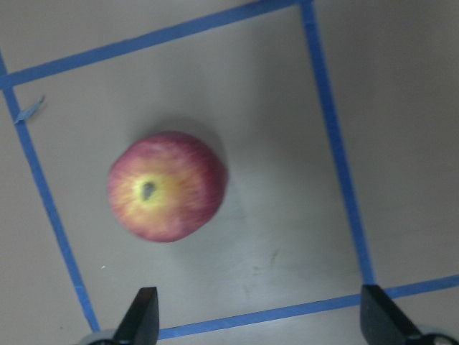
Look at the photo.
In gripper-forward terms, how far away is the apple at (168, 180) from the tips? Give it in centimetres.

6.7

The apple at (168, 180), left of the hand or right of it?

left

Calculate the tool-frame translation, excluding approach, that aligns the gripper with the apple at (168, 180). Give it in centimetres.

left 5.5; up 4.6

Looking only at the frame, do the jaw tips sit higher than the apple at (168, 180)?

no

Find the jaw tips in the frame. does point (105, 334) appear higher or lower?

lower

